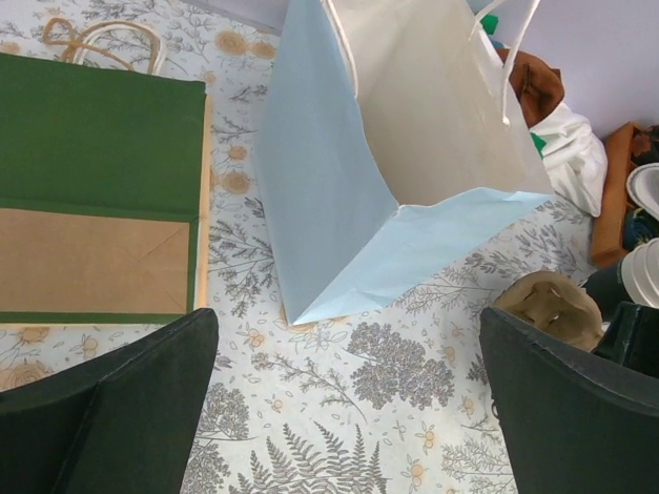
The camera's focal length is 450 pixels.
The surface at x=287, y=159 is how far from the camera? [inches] The depth is 15.8 inches.
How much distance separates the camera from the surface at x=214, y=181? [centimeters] 50.4 centimeters from the camera.
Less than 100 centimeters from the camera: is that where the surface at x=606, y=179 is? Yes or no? Yes.
